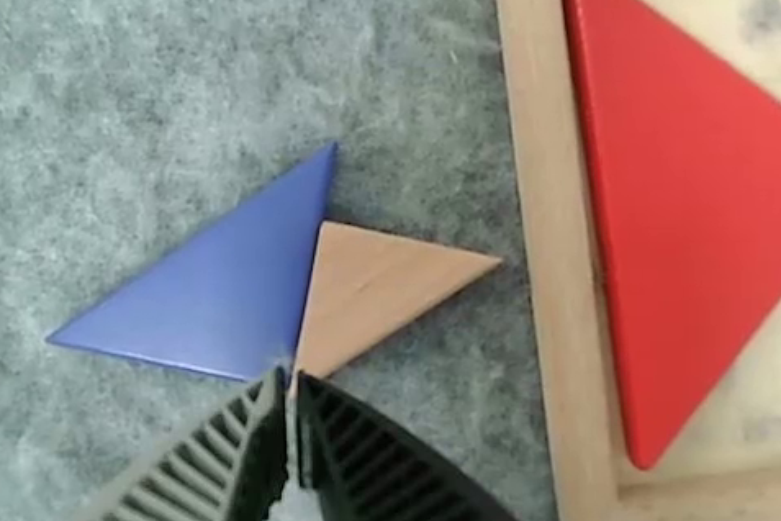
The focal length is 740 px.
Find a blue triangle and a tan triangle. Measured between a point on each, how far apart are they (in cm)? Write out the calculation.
Blue triangle: at (210, 297), depth: about 12.8 cm
Tan triangle: at (374, 282), depth: about 12.6 cm
Gap in the image plane: about 2.8 cm
Depth gap = 12.8 - 12.6 = 0.2 cm
Total distance = sqrt(gap in the image plane^2 + depth gap^2) = sqrt(2.8^2 + 0.2^2) = 2.8 cm
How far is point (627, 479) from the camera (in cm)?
13.3
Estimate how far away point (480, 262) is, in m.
0.126
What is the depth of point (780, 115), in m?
0.120
